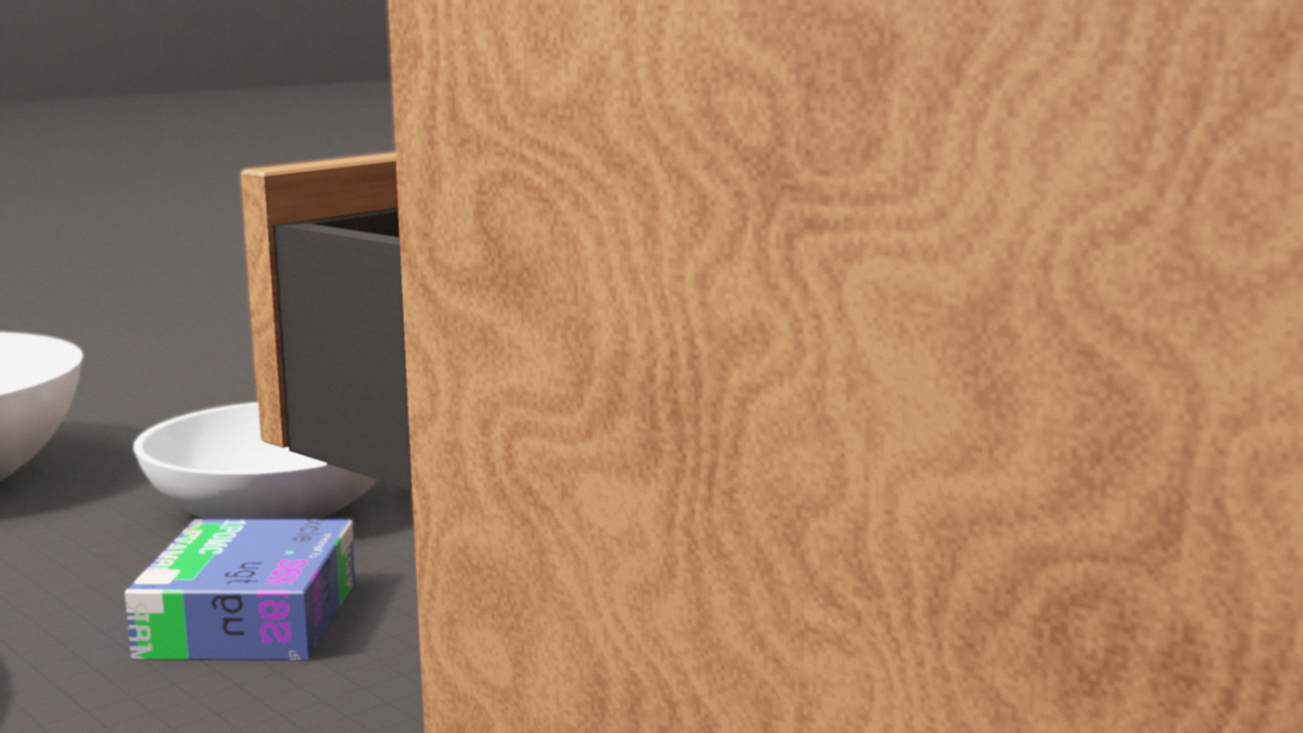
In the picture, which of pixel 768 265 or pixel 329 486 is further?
pixel 329 486

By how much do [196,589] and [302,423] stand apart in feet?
0.536

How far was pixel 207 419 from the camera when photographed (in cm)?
84.5

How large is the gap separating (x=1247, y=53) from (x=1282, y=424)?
6.1cm

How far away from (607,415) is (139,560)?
17.32 inches

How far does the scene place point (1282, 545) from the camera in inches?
10.71

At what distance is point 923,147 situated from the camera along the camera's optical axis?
0.305 metres

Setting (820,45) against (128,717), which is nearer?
(820,45)

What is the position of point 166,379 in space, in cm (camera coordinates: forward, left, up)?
(108.2, 32.6, -0.8)

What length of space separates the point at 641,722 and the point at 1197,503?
157 mm

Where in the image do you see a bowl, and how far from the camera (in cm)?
(240,451), 85.1 cm

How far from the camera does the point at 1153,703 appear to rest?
294mm

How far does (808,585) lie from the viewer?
13.56 inches

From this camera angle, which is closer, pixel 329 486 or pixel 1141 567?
pixel 1141 567

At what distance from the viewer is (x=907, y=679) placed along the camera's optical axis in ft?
1.086

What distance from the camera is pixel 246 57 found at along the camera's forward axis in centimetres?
389.4

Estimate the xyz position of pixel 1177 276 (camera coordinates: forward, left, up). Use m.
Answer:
(0.276, -0.090, 0.015)

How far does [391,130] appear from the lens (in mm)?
2802
